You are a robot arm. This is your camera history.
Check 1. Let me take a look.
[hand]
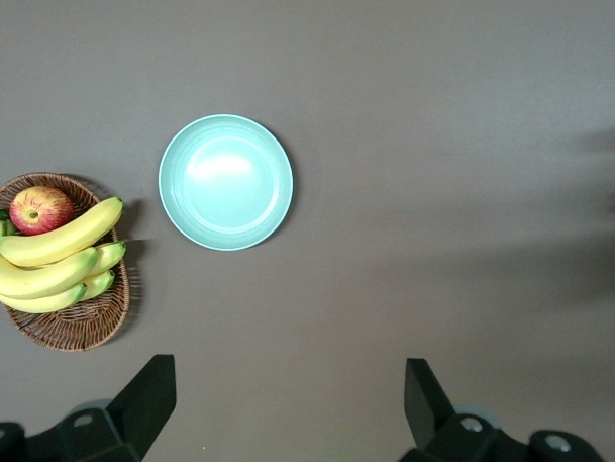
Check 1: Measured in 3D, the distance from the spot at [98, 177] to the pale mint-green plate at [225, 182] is 19.8 centimeters.
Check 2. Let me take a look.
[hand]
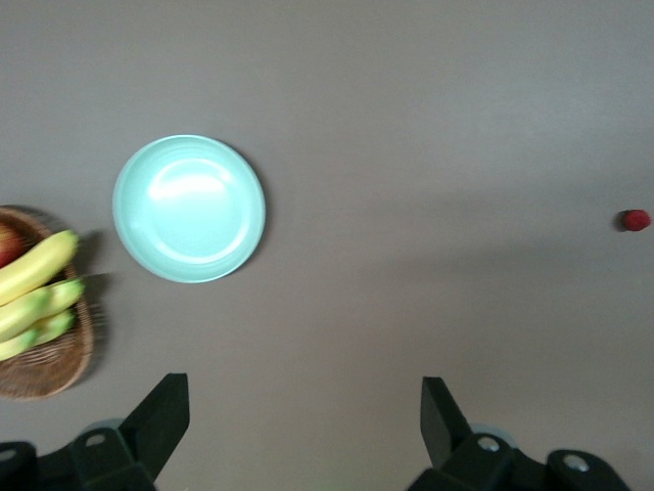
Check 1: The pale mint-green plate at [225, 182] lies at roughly 59.3 centimeters from the camera.
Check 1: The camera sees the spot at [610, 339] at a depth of 61.7 centimeters.
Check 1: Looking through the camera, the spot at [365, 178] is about 59.2 centimeters away.
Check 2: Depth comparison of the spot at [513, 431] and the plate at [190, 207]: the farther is the spot at [513, 431].
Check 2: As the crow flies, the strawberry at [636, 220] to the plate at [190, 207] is 63.5 centimeters.
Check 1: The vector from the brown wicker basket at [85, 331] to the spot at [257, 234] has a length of 32.0 centimeters.
